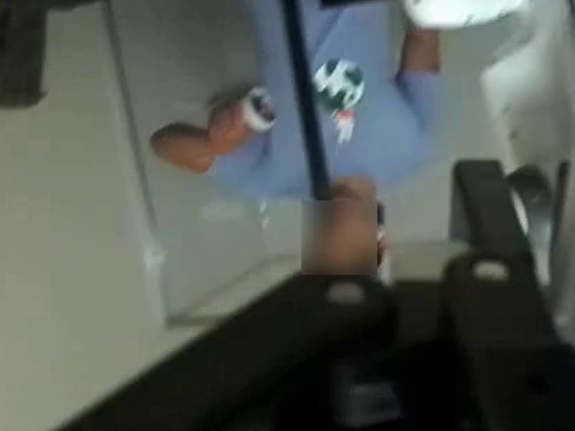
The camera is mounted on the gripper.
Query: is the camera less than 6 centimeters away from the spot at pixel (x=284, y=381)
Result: nope
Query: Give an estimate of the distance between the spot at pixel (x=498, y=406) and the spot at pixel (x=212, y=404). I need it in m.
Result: About 0.03 meters, straight-line.
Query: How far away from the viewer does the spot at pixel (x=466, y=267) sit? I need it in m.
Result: 0.13 meters, roughly.
